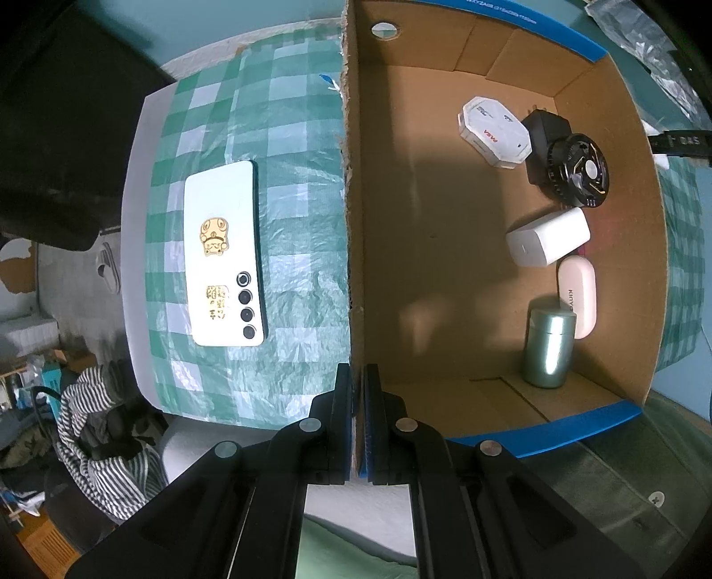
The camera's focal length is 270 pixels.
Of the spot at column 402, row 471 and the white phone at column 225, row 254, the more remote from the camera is the white phone at column 225, row 254.
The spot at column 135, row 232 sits 8.5 in from the camera.
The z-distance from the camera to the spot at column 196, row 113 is 7.9 in.
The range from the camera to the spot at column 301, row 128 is 7.8 in.
